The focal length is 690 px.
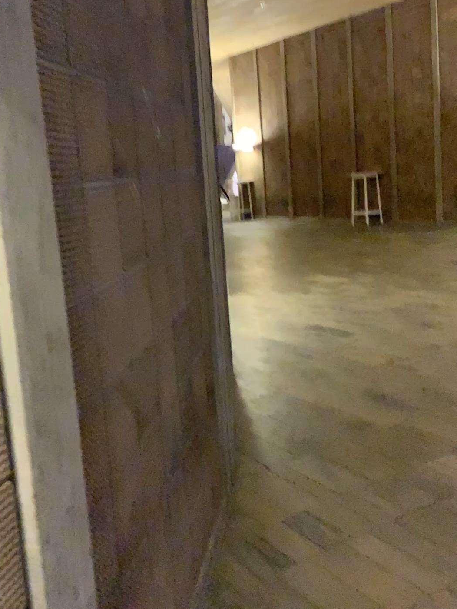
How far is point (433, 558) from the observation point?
275 cm

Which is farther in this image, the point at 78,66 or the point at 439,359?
the point at 439,359

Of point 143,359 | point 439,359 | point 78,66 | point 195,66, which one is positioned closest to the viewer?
point 78,66

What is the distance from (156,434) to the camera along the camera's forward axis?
2.21m

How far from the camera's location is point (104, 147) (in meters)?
1.78

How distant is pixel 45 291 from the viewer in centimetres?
134

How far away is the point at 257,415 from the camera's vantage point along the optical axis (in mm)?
4269

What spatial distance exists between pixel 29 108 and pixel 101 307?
587mm

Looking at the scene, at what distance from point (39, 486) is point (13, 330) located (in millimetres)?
301

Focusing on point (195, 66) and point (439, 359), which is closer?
point (195, 66)

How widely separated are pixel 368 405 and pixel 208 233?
5.83ft

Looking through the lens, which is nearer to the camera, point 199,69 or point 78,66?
point 78,66

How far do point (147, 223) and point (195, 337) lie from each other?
0.81m

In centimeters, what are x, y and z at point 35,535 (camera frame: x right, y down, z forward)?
(-35, 42, 127)

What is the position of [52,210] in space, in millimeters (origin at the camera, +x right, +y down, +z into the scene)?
(-358, -192, 1384)

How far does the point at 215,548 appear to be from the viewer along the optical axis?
2851mm

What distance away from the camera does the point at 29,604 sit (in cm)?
128

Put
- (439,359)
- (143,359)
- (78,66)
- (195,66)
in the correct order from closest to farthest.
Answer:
(78,66), (143,359), (195,66), (439,359)

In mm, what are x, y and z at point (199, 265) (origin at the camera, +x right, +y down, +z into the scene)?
(-129, -170, 2999)

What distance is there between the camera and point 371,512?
3094 millimetres

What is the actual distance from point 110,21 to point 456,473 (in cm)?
263

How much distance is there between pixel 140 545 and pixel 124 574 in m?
0.14

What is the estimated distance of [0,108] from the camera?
116cm
